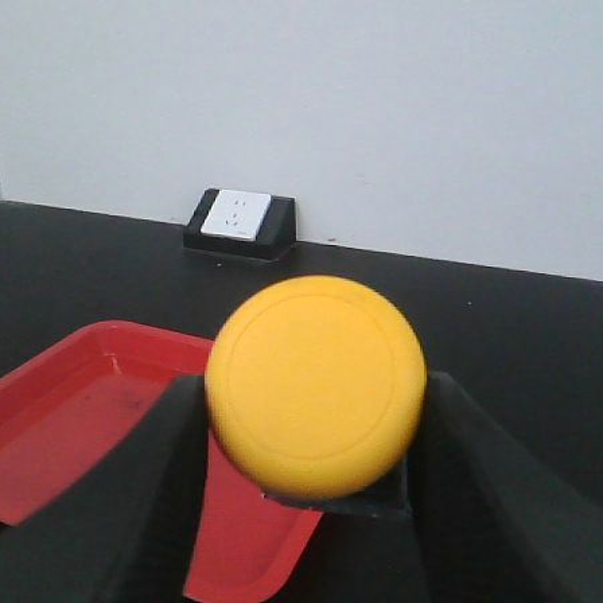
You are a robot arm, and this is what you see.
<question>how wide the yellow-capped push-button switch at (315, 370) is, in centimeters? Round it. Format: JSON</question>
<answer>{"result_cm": 4}</answer>
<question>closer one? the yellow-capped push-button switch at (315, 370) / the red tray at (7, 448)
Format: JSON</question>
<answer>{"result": "yellow-capped push-button switch"}</answer>
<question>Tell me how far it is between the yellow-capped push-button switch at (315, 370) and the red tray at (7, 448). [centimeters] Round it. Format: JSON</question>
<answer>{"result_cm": 54}</answer>
